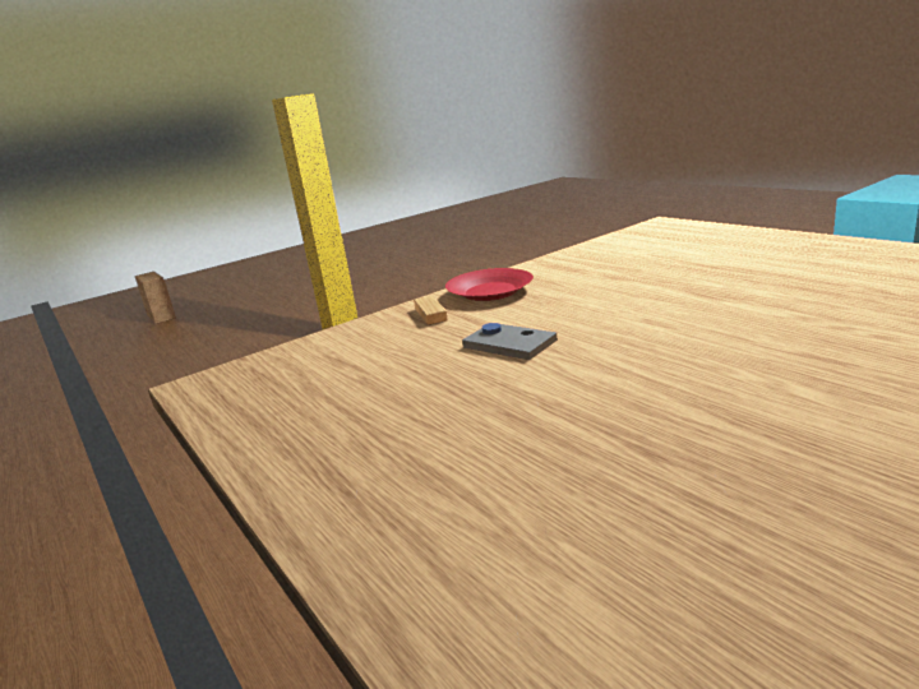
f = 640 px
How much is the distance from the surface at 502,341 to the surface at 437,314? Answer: 168 mm
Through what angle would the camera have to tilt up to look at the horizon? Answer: 22°
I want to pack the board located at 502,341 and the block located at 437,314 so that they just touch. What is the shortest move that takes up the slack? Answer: 92 mm
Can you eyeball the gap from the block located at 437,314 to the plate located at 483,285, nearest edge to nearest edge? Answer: 28 mm
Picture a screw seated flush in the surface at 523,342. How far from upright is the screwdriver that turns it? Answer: 2°
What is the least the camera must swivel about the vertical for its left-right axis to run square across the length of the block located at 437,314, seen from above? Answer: 14°
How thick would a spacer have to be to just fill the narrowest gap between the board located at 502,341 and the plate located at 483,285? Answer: 106 mm
